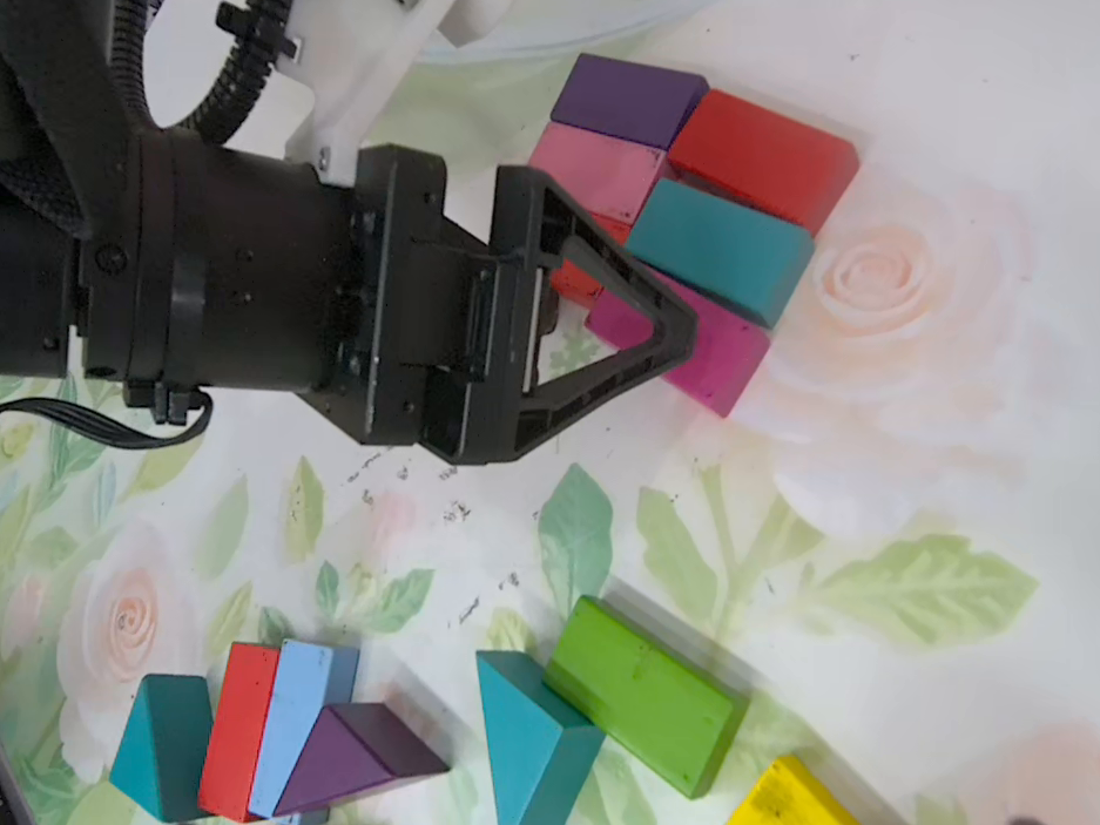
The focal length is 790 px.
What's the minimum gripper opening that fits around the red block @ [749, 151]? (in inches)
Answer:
1.3 inches.
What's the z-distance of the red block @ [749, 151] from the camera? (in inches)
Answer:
10.8 inches.
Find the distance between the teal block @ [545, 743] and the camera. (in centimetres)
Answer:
23.3 centimetres.
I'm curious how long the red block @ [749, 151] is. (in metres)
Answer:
0.063 metres.
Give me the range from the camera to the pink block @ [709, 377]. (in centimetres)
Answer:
26.6 centimetres.
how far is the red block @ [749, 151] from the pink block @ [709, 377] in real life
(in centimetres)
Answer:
7.6 centimetres.
